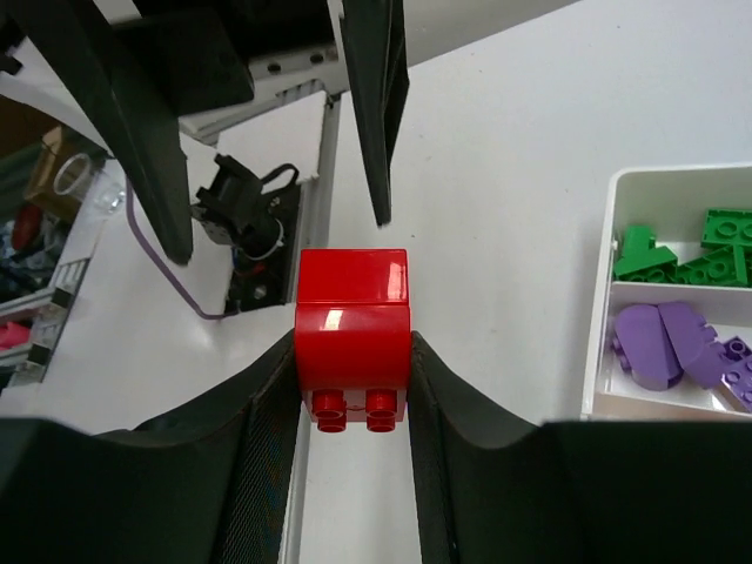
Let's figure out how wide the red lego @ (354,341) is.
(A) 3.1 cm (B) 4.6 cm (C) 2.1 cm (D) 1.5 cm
(A)
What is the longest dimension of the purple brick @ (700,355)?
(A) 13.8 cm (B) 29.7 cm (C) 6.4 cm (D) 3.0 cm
(C)
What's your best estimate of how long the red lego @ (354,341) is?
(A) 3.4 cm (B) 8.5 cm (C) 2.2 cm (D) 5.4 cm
(D)
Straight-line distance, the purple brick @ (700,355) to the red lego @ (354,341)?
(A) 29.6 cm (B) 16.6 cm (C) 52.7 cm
(A)
